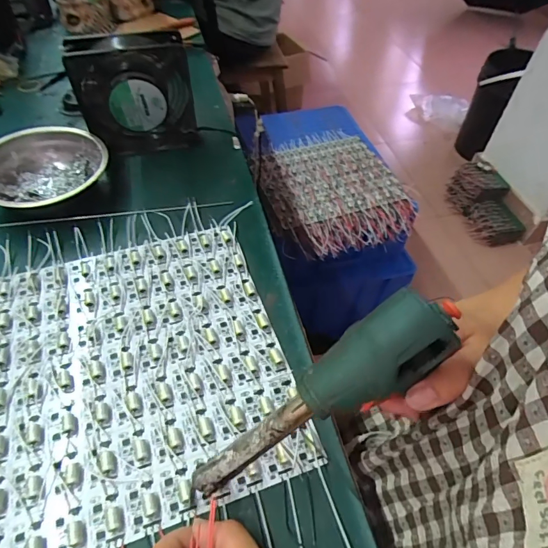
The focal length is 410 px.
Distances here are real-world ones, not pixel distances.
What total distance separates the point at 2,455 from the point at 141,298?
14.6cm

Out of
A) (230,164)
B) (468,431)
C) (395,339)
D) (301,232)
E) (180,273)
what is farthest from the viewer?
(301,232)

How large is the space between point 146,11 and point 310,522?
2.854 ft

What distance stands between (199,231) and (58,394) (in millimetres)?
193

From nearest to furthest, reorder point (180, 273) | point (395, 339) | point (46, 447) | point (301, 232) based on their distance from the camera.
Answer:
1. point (395, 339)
2. point (46, 447)
3. point (180, 273)
4. point (301, 232)

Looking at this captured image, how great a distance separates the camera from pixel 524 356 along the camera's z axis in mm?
204

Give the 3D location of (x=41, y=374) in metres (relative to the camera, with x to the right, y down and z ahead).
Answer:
(-0.176, 0.076, 0.309)

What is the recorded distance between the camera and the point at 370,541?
251 millimetres

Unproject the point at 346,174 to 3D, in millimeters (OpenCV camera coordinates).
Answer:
(166, -228, 934)

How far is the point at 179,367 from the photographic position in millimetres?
317

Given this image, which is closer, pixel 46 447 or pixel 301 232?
pixel 46 447

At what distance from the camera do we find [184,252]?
39.1 cm

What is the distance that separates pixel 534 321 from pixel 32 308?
1.186ft

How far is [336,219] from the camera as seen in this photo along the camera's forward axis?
843mm

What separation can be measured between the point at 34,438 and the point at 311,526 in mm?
191

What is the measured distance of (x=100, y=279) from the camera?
1.213 ft

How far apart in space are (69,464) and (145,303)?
0.440ft

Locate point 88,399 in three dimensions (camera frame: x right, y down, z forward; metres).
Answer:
(-0.136, 0.092, 0.299)

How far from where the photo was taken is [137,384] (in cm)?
30.8

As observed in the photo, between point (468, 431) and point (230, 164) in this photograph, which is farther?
point (230, 164)

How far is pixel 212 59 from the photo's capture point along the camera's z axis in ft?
2.306

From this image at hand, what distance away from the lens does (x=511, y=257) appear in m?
1.549

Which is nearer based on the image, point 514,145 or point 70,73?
point 70,73
